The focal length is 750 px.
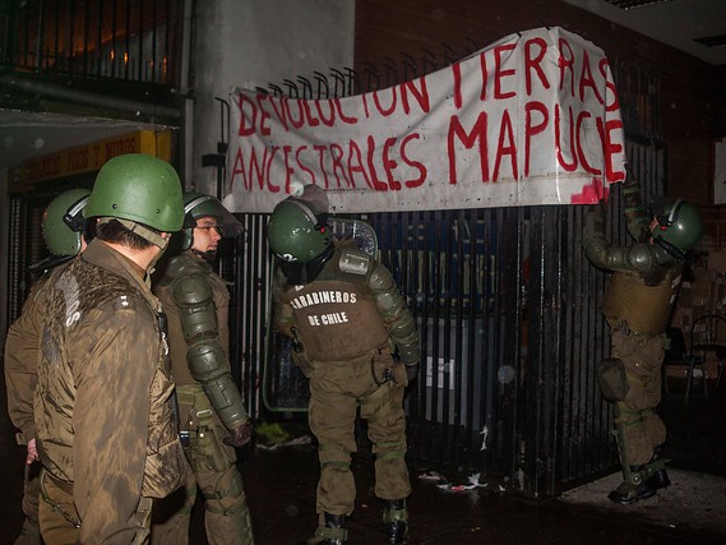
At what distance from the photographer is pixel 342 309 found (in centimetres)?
491

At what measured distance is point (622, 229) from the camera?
632cm

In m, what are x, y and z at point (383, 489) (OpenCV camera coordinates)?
(0.14, 1.45, 5.04)

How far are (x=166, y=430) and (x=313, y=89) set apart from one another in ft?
20.7

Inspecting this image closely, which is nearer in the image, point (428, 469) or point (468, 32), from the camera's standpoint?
point (428, 469)

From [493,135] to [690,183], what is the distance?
9296mm

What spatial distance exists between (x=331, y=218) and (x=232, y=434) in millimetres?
2478

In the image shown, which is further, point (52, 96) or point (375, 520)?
point (52, 96)

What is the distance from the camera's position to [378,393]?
5093 millimetres

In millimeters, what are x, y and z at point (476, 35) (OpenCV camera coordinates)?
(1540, -3218, 10206)

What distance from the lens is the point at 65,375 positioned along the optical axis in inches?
99.2

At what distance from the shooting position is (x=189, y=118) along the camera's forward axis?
790 centimetres

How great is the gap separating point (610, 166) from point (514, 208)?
0.77 meters

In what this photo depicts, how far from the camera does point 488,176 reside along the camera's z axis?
223 inches

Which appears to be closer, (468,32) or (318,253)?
(318,253)

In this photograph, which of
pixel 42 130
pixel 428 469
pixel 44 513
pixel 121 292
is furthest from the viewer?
pixel 42 130

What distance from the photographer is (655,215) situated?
223 inches

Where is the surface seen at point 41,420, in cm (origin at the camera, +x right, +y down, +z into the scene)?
(-112, 52, 266)

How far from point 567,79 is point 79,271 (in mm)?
3884

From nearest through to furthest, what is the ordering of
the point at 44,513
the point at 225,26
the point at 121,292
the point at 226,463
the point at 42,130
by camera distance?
the point at 121,292 → the point at 44,513 → the point at 226,463 → the point at 225,26 → the point at 42,130

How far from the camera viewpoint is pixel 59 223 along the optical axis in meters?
4.07

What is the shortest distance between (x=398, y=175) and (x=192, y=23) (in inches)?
124

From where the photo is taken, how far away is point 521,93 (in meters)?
5.44
